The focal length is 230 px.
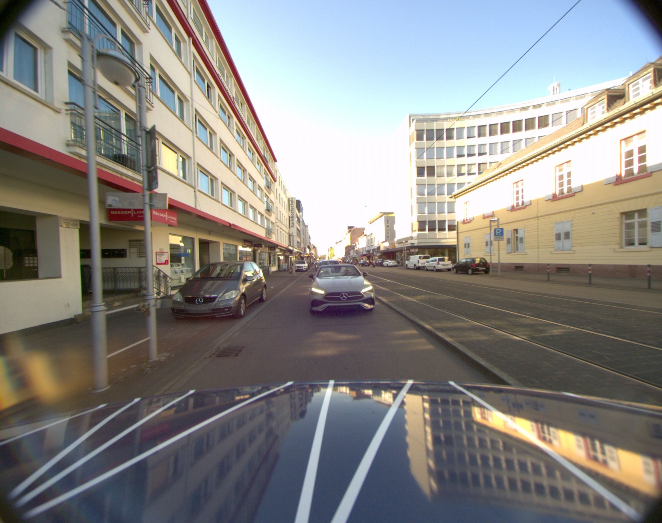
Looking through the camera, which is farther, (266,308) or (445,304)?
(266,308)

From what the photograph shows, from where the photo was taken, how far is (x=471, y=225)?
25.9m

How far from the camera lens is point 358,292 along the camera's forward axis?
6259mm

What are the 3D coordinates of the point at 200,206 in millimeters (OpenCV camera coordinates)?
(-6964, -3017, 12290)

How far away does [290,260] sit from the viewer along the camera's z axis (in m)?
45.7

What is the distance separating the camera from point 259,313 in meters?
7.44

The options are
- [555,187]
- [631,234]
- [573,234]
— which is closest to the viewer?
[631,234]

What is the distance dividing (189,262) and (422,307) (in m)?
10.9

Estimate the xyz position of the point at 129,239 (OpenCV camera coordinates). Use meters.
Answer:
(-7.46, -0.91, 8.55)

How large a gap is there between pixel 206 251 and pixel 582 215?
2570 centimetres

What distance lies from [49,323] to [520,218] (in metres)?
26.9

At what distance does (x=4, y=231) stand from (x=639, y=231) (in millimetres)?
27499

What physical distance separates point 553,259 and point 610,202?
474 cm

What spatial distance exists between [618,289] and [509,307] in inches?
320

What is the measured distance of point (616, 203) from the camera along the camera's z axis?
1310 cm

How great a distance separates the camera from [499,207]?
21.7m

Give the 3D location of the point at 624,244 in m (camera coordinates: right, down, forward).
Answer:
(16.34, -1.11, 13.02)

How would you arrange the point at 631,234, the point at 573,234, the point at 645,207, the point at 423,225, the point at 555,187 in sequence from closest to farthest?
the point at 645,207 < the point at 631,234 < the point at 573,234 < the point at 555,187 < the point at 423,225

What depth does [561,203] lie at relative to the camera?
1613 centimetres

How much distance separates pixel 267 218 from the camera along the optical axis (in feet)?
91.8

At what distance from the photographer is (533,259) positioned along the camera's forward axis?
18372 millimetres

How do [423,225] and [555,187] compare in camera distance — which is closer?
[555,187]

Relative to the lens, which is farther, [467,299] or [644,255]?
[644,255]
